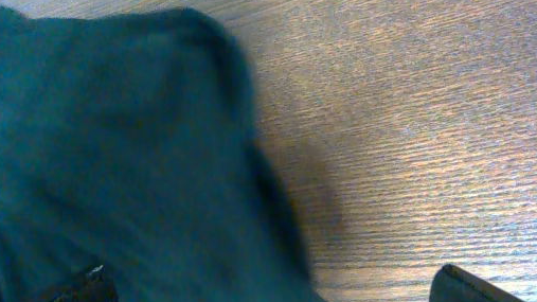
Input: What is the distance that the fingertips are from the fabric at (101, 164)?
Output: 16.8 cm
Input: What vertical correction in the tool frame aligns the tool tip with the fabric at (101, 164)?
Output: down 2.4 cm
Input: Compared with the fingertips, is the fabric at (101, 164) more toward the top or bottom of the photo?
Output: top
